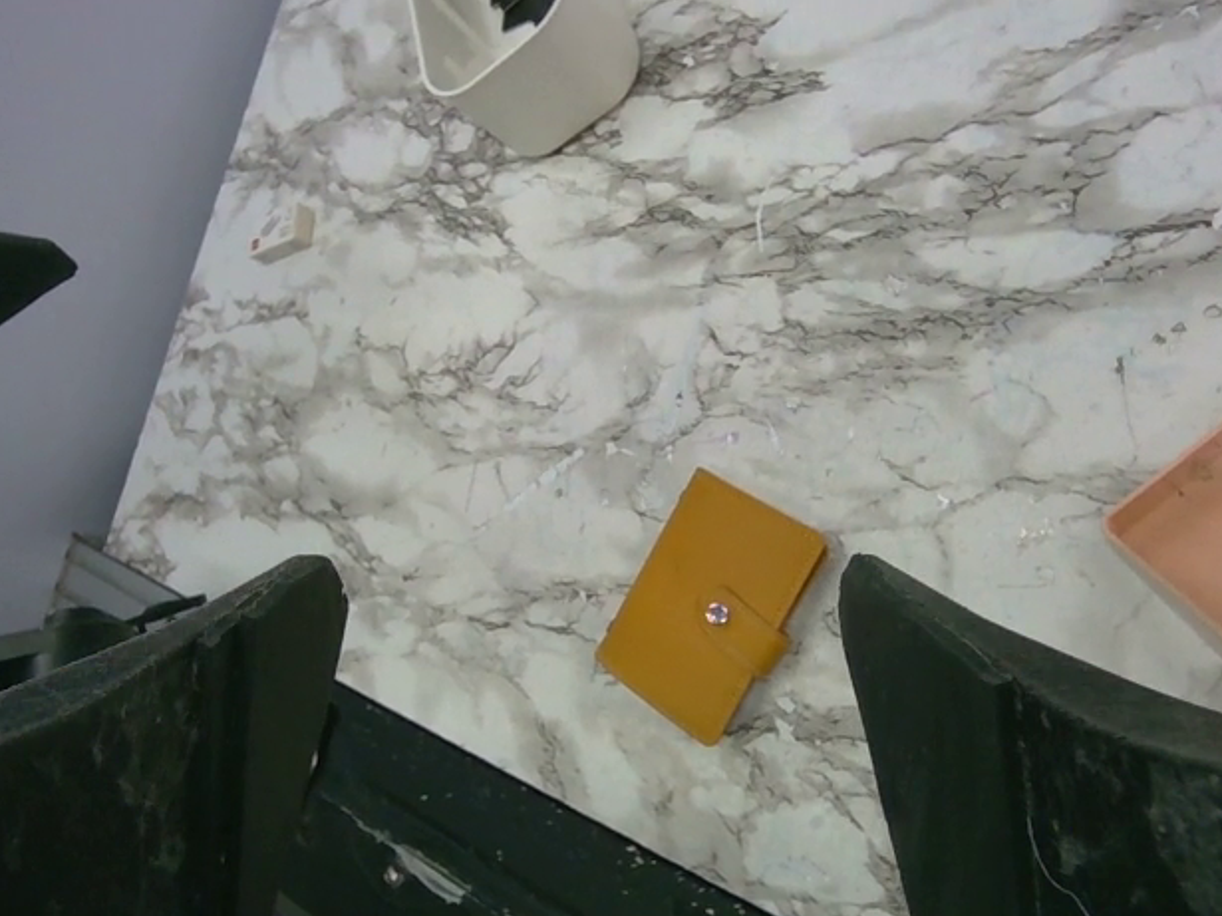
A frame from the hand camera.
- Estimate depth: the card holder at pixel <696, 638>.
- Around 15.0 in.
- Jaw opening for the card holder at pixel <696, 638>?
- Close to 3.0 in.
